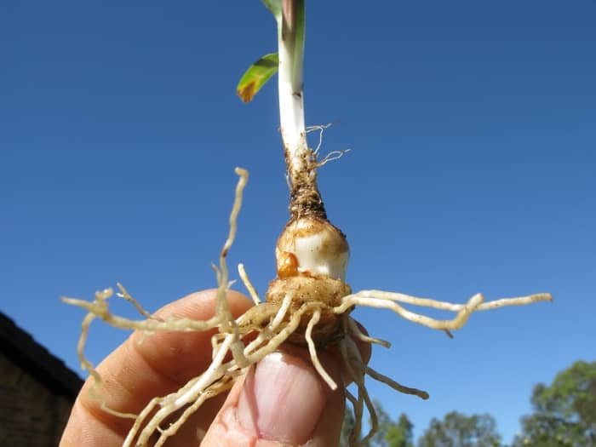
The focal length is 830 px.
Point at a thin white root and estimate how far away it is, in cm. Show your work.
Position in the image: (435, 304)
Edges: (335, 307), (551, 299)
Size in pixels = √((551 − 335)² + (307 − 299)²) = 216 px
Physical size ≈ 3.5 cm
Distance from the camera = focal length × physical size / size in pixels = 830 × 3.5 / 216 = 13.4 cm
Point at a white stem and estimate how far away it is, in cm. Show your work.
Position in the image: (291, 108)
Edges: (281, 33), (298, 171)
Size in pixels = √((298 − 281)² + (171 − 33)²) = 139 px
Physical size ≈ 2.7 cm
Distance from the camera = focal length × physical size / size in pixels = 830 × 2.7 / 139 = 16.1 cm
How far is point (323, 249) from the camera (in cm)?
14.5
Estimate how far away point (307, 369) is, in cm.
13.5
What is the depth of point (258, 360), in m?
0.14
